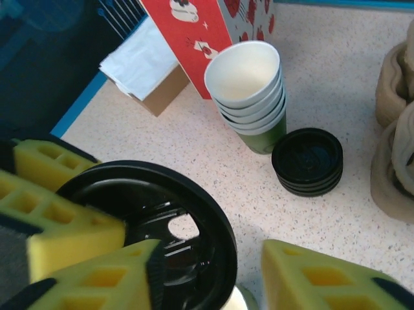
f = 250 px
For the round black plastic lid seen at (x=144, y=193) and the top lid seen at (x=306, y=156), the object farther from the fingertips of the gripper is the top lid.
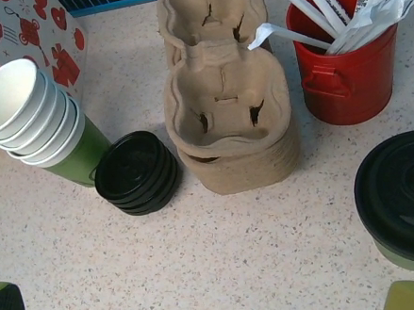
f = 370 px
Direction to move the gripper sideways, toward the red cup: right.
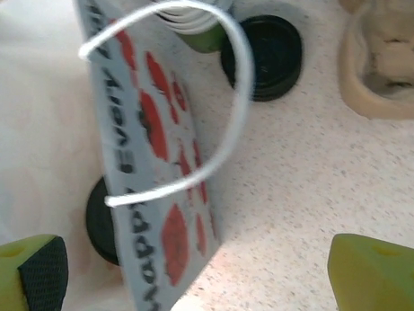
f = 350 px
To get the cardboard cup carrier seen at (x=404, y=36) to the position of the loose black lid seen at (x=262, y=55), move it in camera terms 12.9 centimetres to the left, 1.0 centimetres down and 5.4 centimetres forward.
